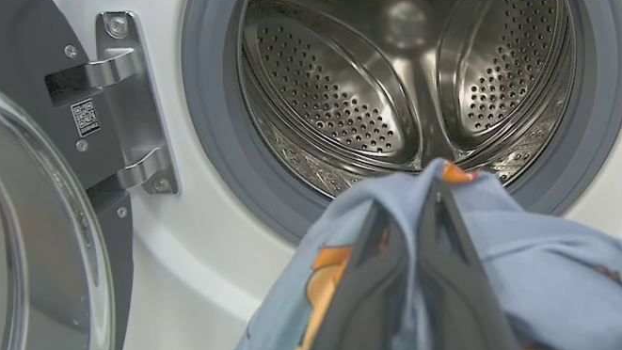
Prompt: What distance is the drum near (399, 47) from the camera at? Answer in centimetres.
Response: Roughly 60.3 centimetres from the viewpoint.

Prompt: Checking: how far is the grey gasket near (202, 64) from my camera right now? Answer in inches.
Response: Estimated at 13.0 inches.

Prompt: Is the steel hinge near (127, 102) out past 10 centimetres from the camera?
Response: Yes.

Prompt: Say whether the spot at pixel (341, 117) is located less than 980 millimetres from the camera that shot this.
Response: Yes.

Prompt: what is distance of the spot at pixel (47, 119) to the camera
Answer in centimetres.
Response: I'd estimate 27.9 centimetres.

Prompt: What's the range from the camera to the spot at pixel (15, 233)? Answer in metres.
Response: That's 0.259 metres.

